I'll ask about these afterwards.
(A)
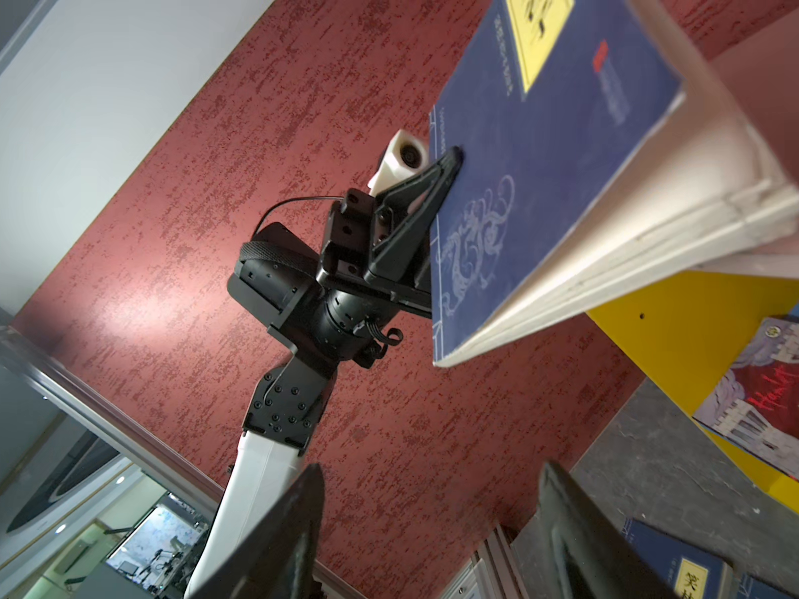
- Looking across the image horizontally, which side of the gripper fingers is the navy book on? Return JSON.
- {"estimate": "right"}
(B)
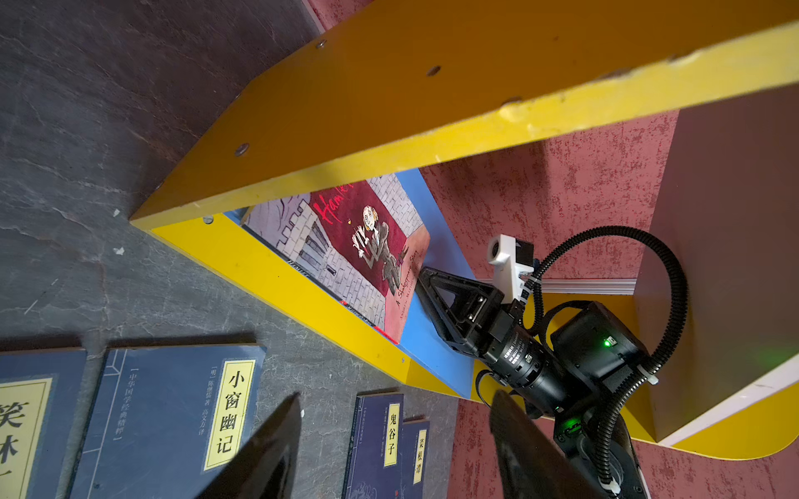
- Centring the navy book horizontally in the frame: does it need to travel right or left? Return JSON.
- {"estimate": "right"}
